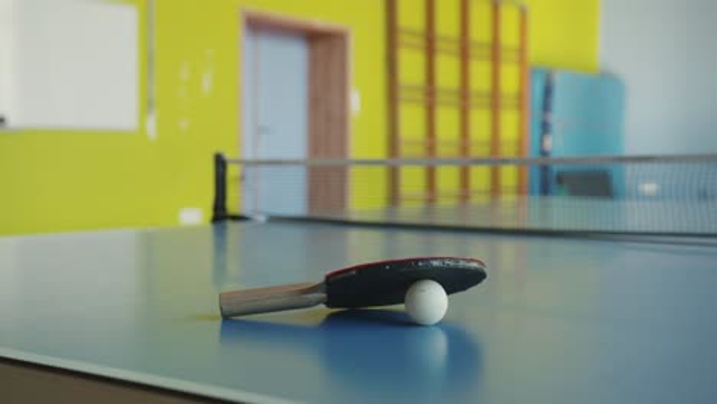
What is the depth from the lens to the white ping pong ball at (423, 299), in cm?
108.8
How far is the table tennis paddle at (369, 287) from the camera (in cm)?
112.6
